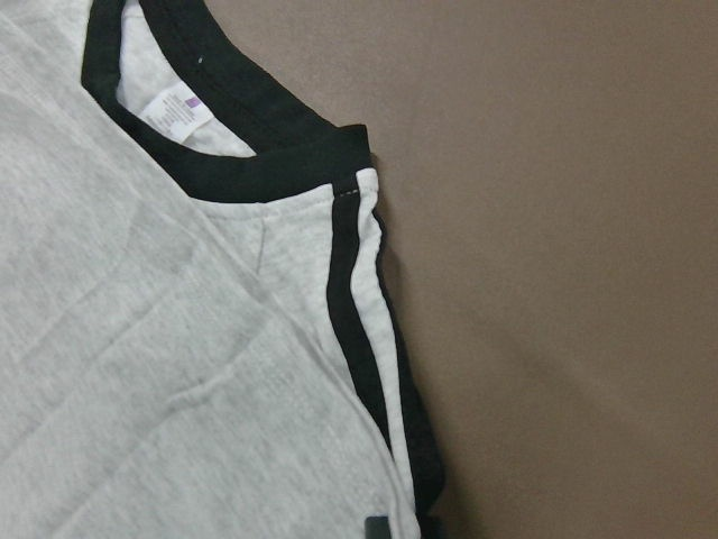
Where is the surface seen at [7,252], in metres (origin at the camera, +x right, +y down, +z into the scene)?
(-0.155, -0.007, 0.227)

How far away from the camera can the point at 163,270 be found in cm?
21.1

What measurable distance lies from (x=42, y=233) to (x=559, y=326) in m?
0.22

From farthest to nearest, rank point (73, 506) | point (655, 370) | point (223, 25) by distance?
1. point (223, 25)
2. point (73, 506)
3. point (655, 370)

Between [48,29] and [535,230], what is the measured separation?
0.25 metres

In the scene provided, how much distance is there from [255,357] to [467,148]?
0.374 feet

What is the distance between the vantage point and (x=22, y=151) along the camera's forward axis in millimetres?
241

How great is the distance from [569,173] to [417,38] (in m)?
0.09

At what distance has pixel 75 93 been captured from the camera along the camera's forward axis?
0.24 metres

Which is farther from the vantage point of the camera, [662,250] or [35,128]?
[35,128]

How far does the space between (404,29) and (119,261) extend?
0.505ft

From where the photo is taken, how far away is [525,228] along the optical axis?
0.19 meters

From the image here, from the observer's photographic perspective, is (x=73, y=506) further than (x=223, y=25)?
No

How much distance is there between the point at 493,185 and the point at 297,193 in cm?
7.7

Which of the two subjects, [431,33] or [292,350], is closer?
[292,350]

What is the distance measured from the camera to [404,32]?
219mm

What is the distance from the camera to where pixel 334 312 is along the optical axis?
0.635 feet

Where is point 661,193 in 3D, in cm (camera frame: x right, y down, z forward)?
(10.6, -2.6, 18.3)

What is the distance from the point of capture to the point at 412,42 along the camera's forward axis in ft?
0.71

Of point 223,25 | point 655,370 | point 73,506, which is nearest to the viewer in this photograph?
point 655,370

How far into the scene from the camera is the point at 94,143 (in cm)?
23.2

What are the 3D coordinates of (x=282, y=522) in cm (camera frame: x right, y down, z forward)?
(-2.7, 8.9, 18.0)

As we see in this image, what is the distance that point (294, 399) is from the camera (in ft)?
0.62
